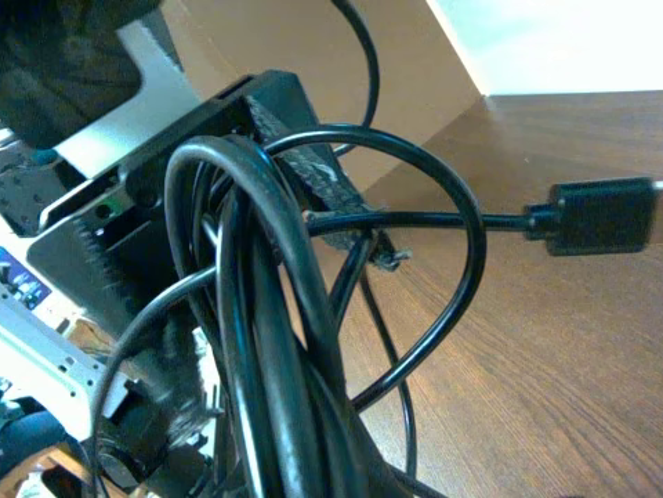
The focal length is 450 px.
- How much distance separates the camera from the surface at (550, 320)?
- Roughly 422 millimeters
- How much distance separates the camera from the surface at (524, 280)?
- Roughly 485 millimeters
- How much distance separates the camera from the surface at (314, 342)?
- Roughly 74 millimeters
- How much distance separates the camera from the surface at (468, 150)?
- Roughly 845 millimeters
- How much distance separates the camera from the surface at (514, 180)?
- Roughly 656 millimeters
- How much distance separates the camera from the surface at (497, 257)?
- Roughly 543 millimeters
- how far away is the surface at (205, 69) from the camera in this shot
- Roughly 882 millimeters
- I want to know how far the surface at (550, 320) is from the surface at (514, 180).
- Roughly 293 millimeters
